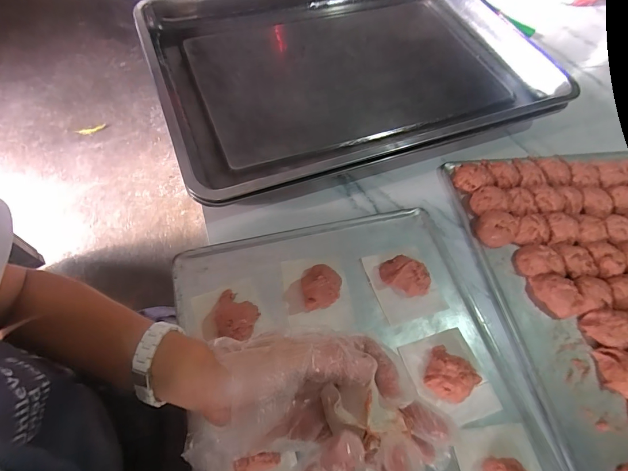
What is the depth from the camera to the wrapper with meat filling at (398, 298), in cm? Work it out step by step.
Edge pixels: (389, 252), (418, 319)
Actual span parallel to the image plane: about 8.4 cm
Span in the image = sqrt((418 - 389)^2 + (319 - 252)^2) = 73 px
Focal length: about 340 px
Depth = focal length * actual span / span in the image = 340 * 8.4 / 73 = 39.1 cm
